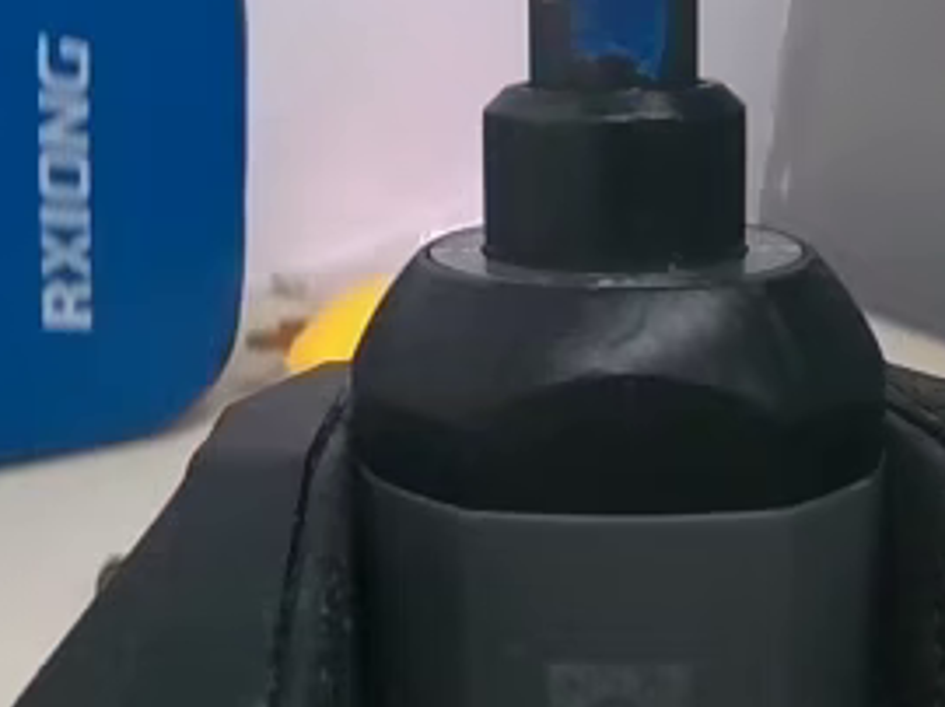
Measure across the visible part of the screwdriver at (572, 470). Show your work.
Actual size ~ 3.0 cm
Edges: (358, 470), (883, 470)
Size in pixels = 883 - 358 = 525 px
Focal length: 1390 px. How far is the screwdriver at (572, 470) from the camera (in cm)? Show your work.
Depth = focal length * actual size / size in pixels = 1390 * 3.0 / 525 = 7.9 cm
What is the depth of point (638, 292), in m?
0.076
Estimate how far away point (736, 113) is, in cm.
8.1
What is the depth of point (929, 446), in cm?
7.7
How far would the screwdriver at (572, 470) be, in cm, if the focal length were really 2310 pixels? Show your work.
Depth = focal length * actual size / size in pixels = 2310 * 3.0 / 525 = 13.2 cm
